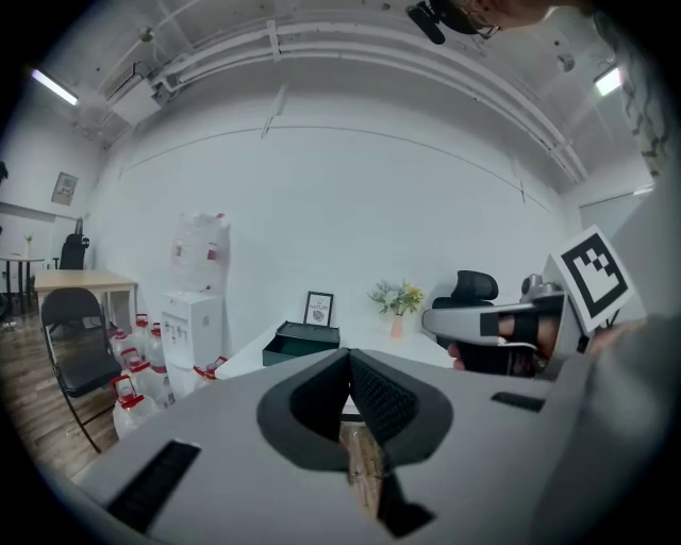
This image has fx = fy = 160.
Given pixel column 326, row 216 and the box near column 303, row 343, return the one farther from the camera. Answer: Pixel column 326, row 216.
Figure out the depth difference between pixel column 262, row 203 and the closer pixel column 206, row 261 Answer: 17 centimeters.
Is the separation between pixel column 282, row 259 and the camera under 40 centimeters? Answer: No.
